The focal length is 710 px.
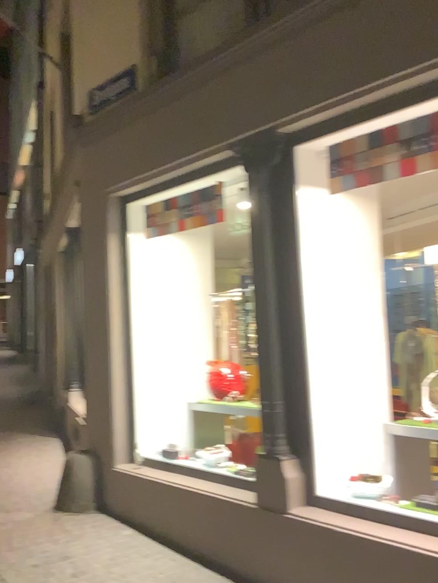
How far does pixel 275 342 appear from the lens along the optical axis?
4.48 m

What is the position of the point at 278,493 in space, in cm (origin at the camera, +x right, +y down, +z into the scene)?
(35, 120, 430)

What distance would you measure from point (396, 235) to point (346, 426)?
1295 mm

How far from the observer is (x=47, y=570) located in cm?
454

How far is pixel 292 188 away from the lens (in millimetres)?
4408

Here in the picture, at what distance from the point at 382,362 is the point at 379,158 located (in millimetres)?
1397

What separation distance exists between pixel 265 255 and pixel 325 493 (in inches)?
59.2

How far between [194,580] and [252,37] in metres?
3.38

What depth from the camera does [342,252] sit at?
4.57 meters

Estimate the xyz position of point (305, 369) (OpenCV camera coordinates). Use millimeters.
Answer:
(525, 472, 4380)

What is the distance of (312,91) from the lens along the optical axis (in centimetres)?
408

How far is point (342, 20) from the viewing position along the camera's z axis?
3839 millimetres

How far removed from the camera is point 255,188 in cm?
462

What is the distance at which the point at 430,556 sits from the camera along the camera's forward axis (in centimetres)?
346

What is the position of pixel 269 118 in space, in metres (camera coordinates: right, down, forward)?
(0.31, -1.07, 4.40)

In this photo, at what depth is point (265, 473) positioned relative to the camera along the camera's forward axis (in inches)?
174

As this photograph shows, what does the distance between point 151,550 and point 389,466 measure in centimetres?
176
